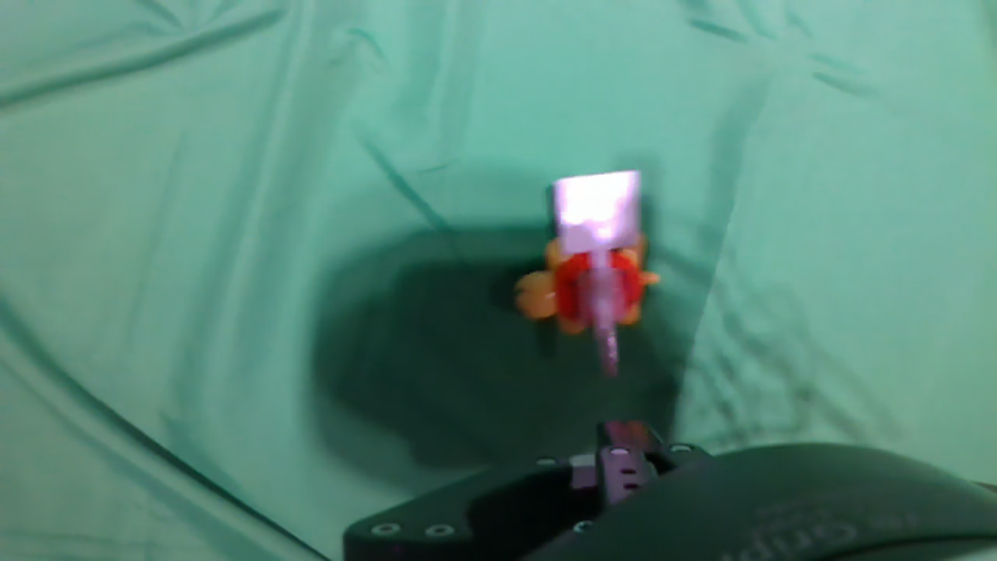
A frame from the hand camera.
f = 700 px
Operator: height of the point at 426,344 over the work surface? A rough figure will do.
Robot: 0 mm
